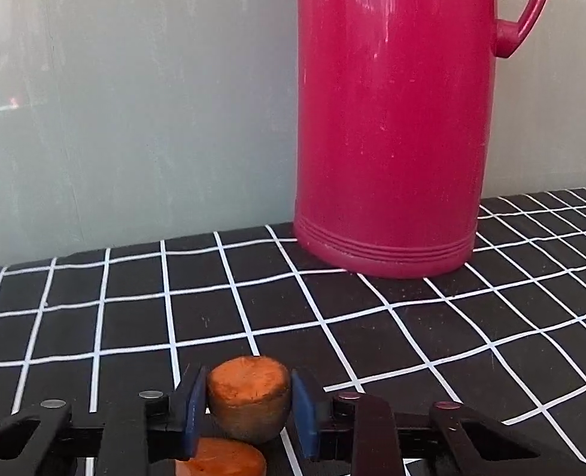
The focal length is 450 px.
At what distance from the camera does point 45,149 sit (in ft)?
0.93

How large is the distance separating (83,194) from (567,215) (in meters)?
0.42

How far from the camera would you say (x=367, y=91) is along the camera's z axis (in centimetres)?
23.3

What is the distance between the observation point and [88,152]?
0.29 metres

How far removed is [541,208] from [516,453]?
1.180 ft

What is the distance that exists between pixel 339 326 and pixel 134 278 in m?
0.12

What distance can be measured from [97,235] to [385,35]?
24.8 centimetres

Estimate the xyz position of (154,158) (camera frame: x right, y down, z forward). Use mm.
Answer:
(-100, -59, 313)

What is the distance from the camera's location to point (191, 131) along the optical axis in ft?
1.03

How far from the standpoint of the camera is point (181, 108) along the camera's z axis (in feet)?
1.00

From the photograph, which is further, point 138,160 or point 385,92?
point 138,160

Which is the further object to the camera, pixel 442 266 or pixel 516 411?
pixel 442 266

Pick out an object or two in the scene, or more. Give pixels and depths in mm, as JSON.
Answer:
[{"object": "tabletop", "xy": [519, 333], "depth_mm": 215}]

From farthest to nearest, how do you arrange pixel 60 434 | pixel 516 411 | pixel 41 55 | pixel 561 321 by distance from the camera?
pixel 41 55 > pixel 561 321 > pixel 516 411 > pixel 60 434

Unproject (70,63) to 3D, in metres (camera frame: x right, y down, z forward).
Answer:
(-0.150, -0.124, 0.266)

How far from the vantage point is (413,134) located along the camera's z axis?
0.782ft

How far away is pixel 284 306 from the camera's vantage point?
0.24 meters

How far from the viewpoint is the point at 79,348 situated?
0.20 metres
